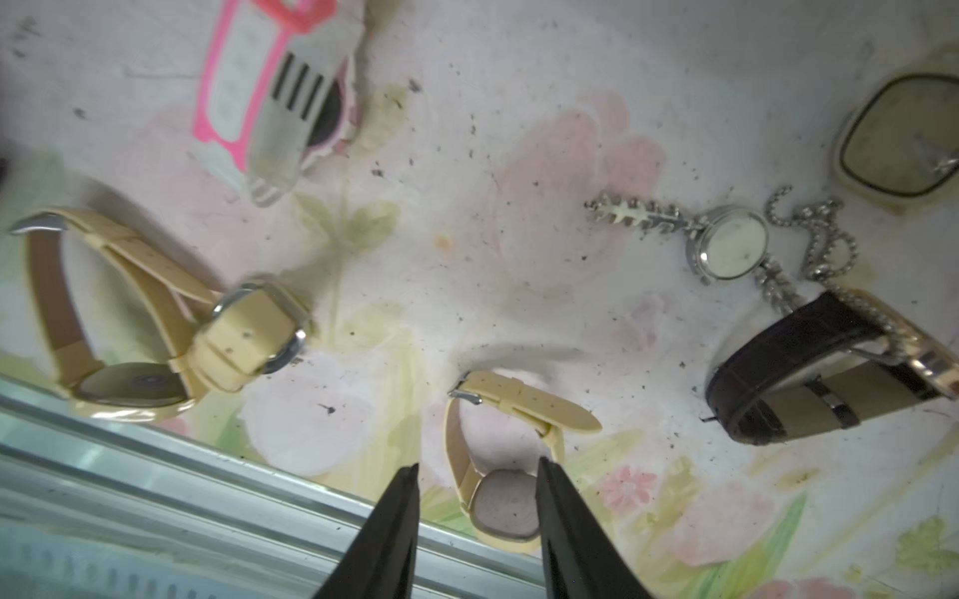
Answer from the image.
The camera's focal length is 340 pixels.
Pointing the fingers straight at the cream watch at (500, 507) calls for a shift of 1 cm to the right and 6 cm down.
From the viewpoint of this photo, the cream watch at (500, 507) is 15 cm away.
